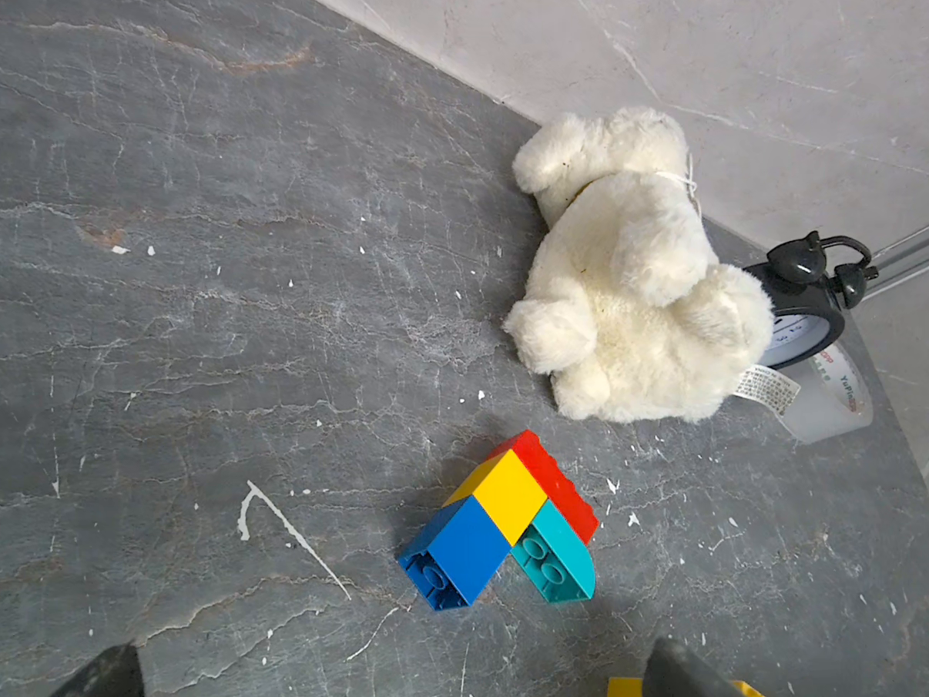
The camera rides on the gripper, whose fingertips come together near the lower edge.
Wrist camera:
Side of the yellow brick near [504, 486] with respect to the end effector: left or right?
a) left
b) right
b
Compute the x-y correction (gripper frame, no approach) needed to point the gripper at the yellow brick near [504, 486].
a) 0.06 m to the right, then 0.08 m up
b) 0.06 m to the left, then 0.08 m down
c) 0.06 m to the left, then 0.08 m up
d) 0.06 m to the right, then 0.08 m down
d
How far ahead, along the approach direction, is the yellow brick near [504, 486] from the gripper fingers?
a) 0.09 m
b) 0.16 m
b
